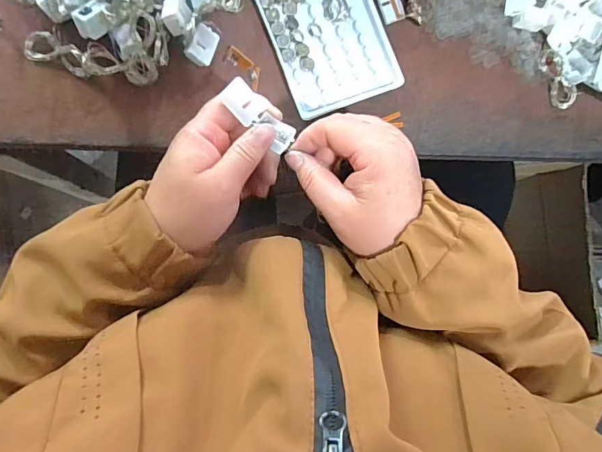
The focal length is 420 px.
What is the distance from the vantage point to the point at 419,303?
0.27 meters

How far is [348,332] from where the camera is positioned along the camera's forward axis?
235 mm

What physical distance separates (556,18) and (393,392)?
0.37 meters

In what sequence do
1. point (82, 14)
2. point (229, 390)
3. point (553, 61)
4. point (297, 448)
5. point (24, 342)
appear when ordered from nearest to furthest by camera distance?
1. point (297, 448)
2. point (229, 390)
3. point (24, 342)
4. point (82, 14)
5. point (553, 61)

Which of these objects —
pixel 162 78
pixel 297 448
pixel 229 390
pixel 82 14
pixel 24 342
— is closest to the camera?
pixel 297 448

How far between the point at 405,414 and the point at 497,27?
34.9 cm

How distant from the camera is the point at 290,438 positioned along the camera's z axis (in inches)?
6.81

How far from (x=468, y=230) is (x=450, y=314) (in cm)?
5.5

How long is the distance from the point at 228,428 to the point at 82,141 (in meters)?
0.25

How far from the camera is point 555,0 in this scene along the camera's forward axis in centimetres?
38.6

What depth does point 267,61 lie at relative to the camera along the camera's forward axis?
0.36 metres

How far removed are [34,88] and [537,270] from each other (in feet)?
3.54

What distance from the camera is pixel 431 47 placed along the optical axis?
37.9cm

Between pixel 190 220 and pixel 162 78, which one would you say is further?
pixel 162 78

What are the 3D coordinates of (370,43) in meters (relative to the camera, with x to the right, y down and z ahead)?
(0.059, -0.155, 0.361)

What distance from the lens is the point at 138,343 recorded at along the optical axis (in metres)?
0.23

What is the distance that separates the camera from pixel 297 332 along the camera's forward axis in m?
0.21

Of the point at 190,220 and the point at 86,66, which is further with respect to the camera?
the point at 86,66

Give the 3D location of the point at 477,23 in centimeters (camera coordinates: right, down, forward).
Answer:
(16.0, -18.3, 38.5)

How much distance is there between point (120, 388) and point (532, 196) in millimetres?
1066

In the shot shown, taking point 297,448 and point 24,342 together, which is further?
point 24,342

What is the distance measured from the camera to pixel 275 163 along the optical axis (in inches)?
11.58

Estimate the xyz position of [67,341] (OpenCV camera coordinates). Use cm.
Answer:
(-14.4, 7.2, 26.1)
